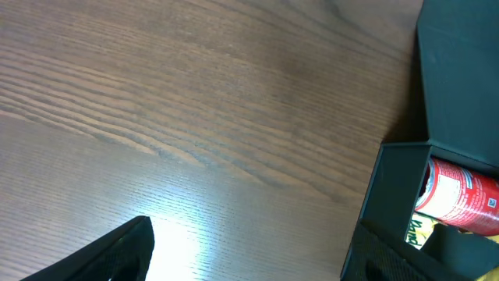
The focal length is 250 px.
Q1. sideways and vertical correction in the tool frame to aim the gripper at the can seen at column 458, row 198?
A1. 20.8 centimeters right and 9.0 centimeters down.

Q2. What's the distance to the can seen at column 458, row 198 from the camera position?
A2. Roughly 25.1 centimeters.

